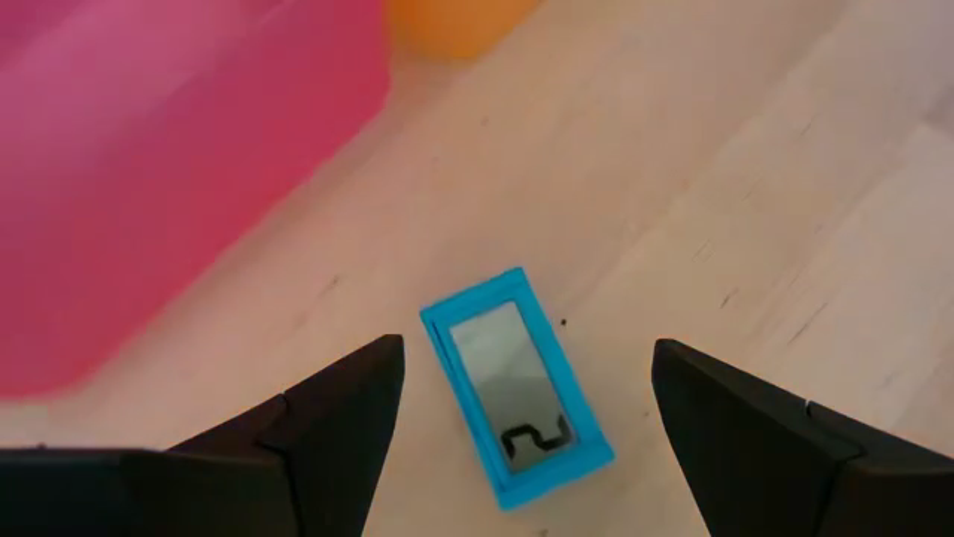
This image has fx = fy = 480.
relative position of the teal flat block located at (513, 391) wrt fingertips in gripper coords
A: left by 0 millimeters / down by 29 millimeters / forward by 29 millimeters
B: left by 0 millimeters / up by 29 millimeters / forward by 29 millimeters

A

